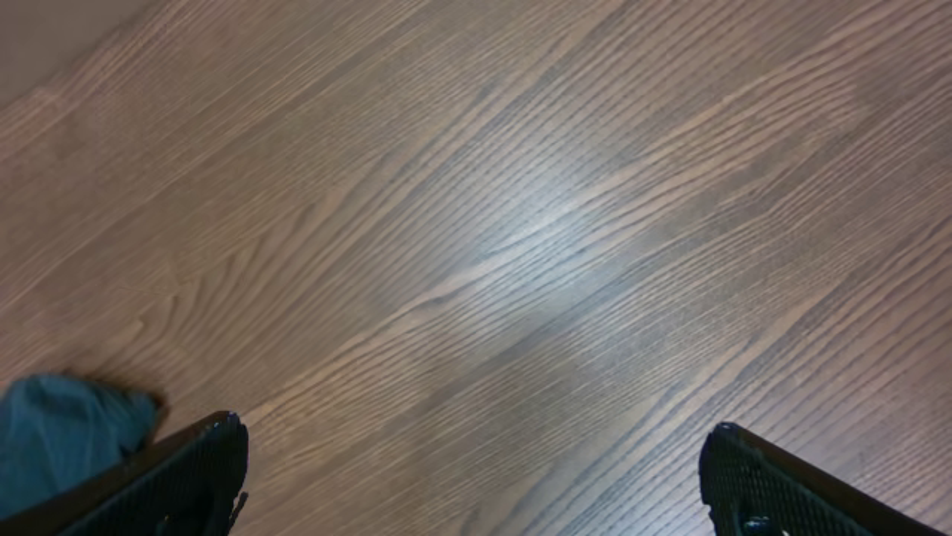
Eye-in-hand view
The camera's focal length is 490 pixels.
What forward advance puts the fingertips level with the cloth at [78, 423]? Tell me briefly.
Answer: 214 millimetres forward.
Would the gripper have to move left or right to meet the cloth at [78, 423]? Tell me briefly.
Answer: Left, as far as I can tell.
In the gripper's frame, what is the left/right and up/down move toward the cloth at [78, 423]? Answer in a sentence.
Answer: Go 316 millimetres left and 204 millimetres down.
